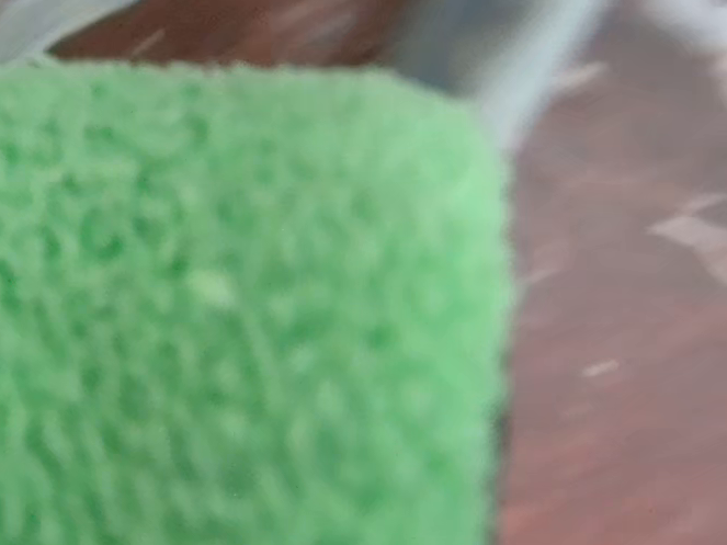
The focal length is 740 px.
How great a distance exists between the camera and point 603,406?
0.127 metres

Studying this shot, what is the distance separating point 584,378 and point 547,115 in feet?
0.133

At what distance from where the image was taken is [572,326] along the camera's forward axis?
11.7 centimetres

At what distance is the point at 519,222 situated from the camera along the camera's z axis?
0.105m

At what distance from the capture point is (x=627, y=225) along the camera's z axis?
0.109m

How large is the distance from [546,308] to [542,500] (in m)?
0.037

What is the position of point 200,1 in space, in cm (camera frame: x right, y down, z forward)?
(-1.7, -2.8, 7.9)

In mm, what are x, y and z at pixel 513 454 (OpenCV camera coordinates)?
(20, 25, 130)

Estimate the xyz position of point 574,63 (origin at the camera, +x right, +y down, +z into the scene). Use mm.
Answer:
(21, -22, 94)

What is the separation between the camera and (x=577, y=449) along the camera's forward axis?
0.431ft

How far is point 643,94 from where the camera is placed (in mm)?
98

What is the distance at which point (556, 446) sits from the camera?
0.429ft

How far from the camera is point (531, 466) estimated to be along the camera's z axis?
5.20 inches

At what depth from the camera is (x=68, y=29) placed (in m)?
0.077
